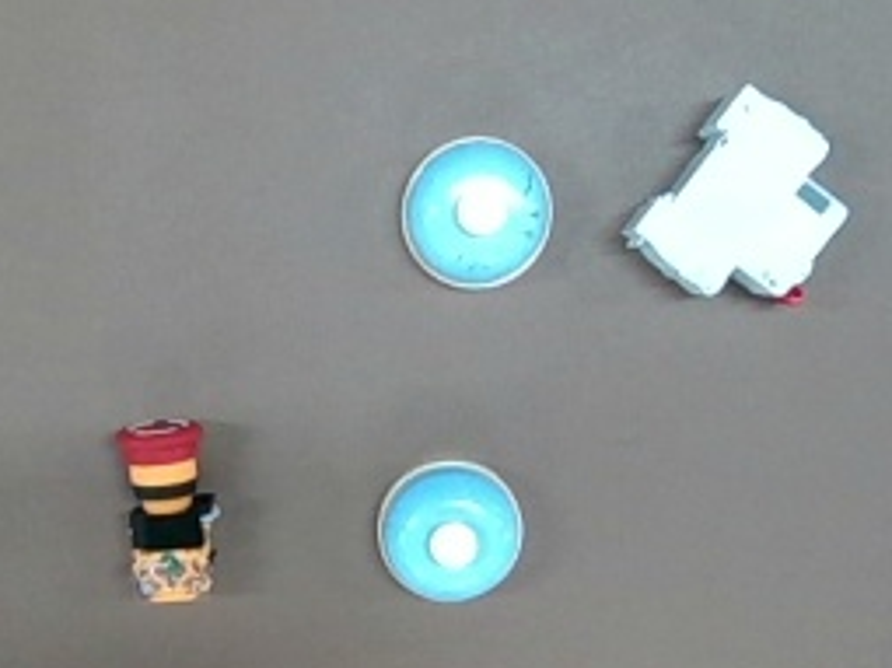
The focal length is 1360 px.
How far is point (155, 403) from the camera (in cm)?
61.0
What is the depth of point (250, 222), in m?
0.595
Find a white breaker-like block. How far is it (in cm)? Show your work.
Location: (743, 215)
Edge pixels: (689, 288), (813, 127)
Size in the image = √((813 − 689)² + (288 − 127)²) = 203 px
Actual size ≈ 8.0 cm
Depth = focal length × actual size ÷ size in the image = 1360 × 8.0 ÷ 203 = 53.6 cm
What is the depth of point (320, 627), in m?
0.623
